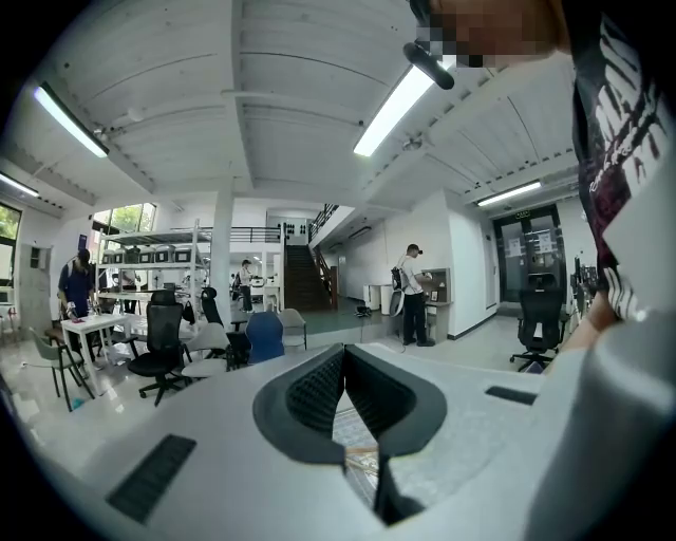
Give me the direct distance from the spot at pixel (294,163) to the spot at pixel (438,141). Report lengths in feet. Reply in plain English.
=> Between the spot at pixel (294,163) and the spot at pixel (438,141), the distance is 6.2 ft.
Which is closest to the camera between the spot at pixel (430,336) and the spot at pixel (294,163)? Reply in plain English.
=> Between the spot at pixel (294,163) and the spot at pixel (430,336), the nearer to the camera turns out to be the spot at pixel (294,163).
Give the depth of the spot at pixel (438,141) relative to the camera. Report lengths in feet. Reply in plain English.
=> The spot at pixel (438,141) appears at a camera distance of 4.4 ft.
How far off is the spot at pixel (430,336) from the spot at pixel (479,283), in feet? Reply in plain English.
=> The spot at pixel (479,283) and the spot at pixel (430,336) sit about 5.6 ft from each other.
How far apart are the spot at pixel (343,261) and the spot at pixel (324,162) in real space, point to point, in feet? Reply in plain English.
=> The spot at pixel (343,261) and the spot at pixel (324,162) are 14.0 ft apart.
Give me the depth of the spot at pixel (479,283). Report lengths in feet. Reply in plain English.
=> The estimated depth of the spot at pixel (479,283) from the camera is 9.2 ft.
